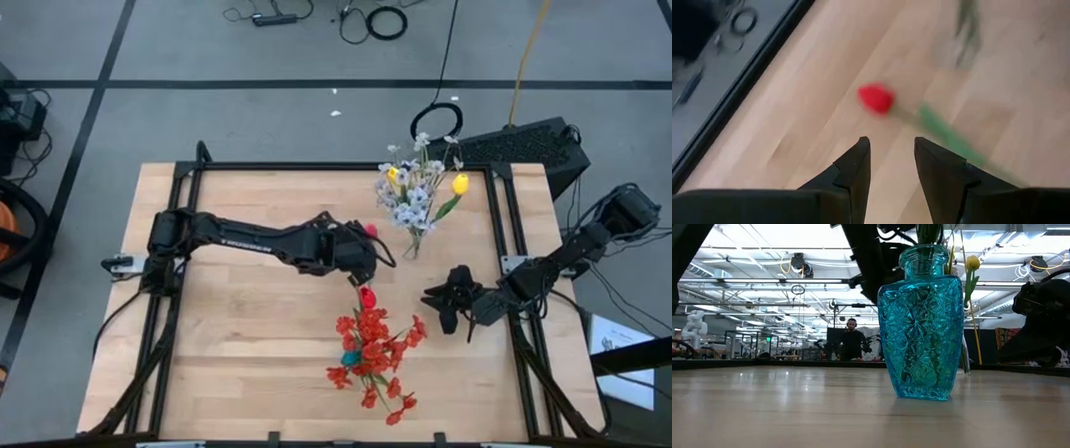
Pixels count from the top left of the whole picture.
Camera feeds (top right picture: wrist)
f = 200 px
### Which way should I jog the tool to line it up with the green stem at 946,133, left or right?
Right.

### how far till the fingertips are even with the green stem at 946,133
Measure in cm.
Roughly 10.9 centimeters.

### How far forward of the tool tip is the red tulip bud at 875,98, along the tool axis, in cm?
Roughly 15.8 centimeters.

